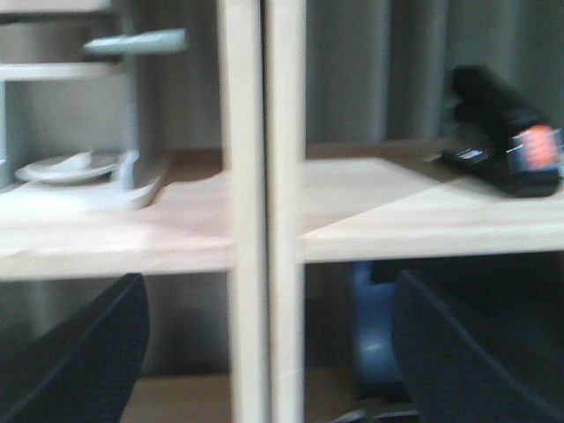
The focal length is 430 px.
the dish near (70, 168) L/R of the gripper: left
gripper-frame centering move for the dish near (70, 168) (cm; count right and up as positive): [-19.0, -6.2]
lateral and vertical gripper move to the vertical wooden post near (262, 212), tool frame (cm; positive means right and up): [-0.4, -3.6]
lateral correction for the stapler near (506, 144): right
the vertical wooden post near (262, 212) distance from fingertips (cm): 14.3
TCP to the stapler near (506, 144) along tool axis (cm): 23.0
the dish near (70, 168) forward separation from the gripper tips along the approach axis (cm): 30.1
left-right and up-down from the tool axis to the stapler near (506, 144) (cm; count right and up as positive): [18.8, -2.0]
